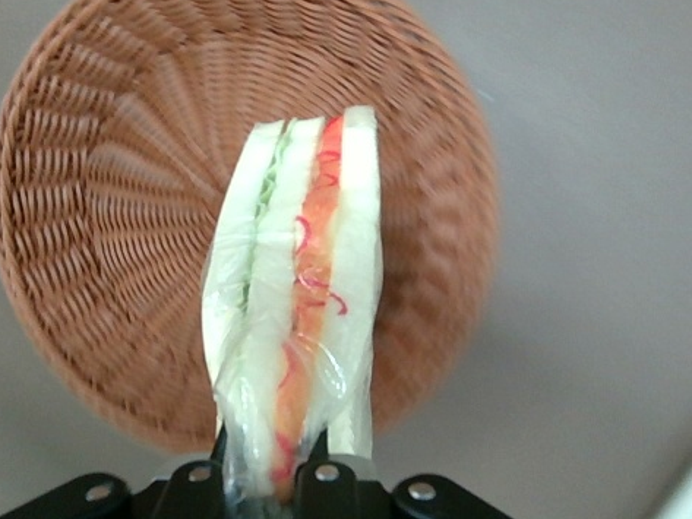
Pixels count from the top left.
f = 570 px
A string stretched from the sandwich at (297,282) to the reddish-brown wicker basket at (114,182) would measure 253mm.
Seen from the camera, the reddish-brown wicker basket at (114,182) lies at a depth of 359mm.
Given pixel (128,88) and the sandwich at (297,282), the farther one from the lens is pixel (128,88).
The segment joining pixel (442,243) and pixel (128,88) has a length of 216mm.
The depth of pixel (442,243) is 320mm.
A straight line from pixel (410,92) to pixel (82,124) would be 203mm long.
